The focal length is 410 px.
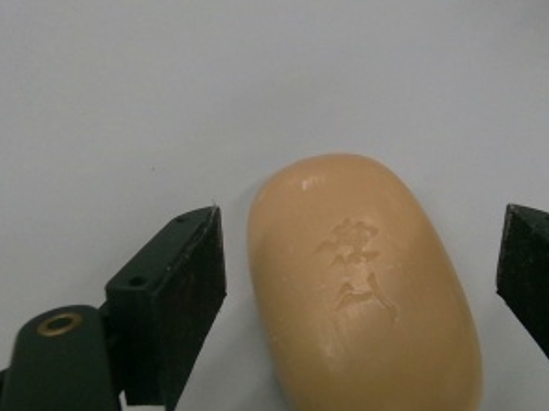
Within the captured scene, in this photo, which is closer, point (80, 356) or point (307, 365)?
point (80, 356)

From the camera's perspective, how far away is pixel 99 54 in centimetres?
19.7

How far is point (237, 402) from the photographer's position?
12.1 centimetres

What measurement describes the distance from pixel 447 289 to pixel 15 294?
139mm

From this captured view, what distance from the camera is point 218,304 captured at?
3.71 inches

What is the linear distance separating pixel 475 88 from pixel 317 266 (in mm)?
118

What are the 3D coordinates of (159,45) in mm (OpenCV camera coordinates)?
(-53, -75, 197)

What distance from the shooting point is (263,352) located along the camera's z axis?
12.7cm

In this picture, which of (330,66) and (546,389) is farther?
(330,66)

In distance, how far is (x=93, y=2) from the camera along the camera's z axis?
8.49 inches

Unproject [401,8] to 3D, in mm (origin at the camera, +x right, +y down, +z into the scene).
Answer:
(64, -100, 198)

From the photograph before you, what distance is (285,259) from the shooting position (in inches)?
4.62

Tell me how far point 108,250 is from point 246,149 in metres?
0.062

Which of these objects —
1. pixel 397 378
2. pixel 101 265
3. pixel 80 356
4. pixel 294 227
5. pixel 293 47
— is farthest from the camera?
pixel 293 47

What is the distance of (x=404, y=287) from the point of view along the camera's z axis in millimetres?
106

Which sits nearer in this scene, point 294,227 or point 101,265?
point 294,227

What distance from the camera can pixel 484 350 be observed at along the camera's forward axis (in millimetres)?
120

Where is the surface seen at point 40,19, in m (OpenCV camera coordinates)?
(-0.114, -0.091, 0.212)

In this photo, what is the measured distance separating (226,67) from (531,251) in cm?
14.9

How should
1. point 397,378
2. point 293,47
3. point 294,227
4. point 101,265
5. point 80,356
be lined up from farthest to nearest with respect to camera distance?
point 293,47 → point 101,265 → point 294,227 → point 397,378 → point 80,356

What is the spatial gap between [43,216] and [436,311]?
14.0cm

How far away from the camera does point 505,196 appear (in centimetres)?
14.4

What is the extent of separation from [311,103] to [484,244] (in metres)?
0.090
